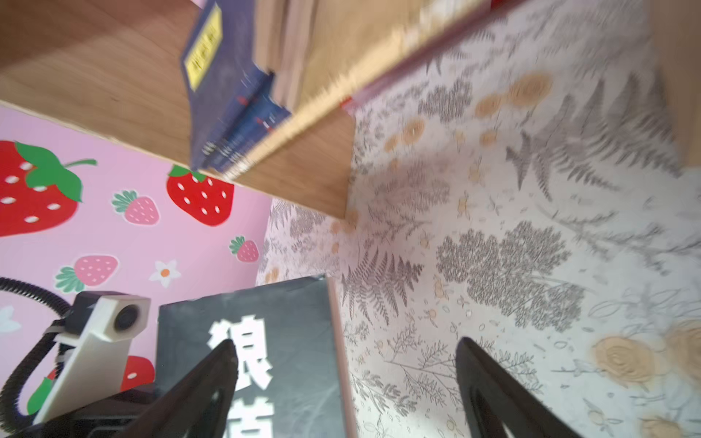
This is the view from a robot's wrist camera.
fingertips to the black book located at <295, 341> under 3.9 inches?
Yep.

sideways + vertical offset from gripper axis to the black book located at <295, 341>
Left 1.3 inches, down 1.7 inches.

